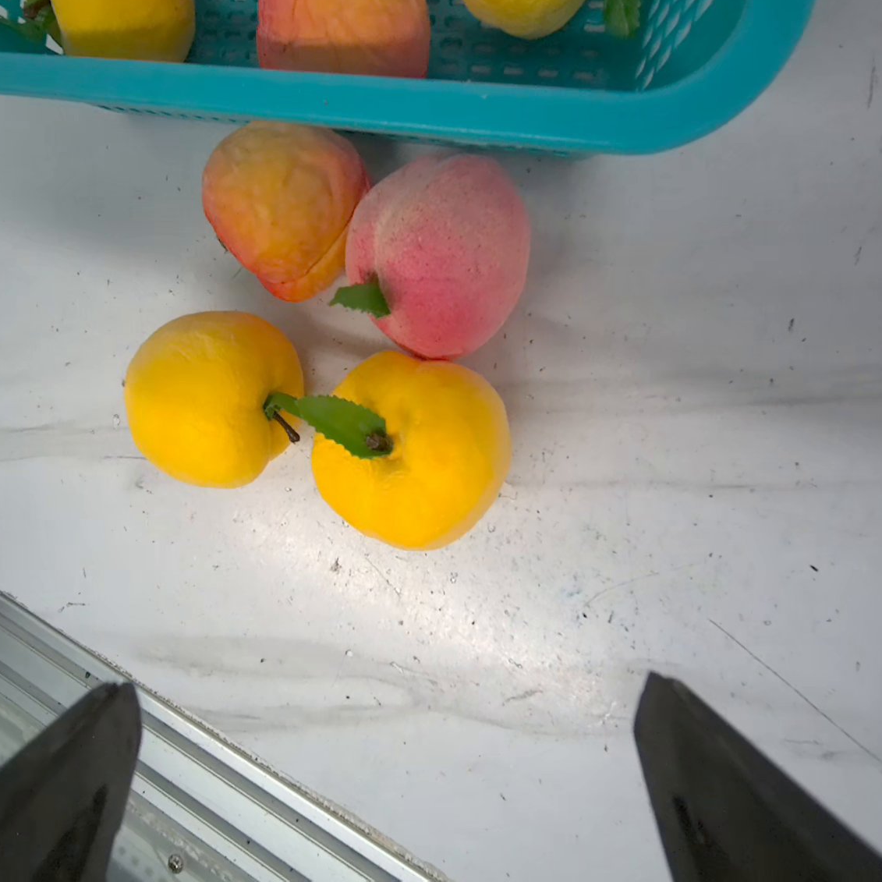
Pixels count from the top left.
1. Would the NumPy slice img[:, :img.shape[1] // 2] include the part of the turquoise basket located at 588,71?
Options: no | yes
no
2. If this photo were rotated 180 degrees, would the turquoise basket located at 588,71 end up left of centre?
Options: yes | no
yes
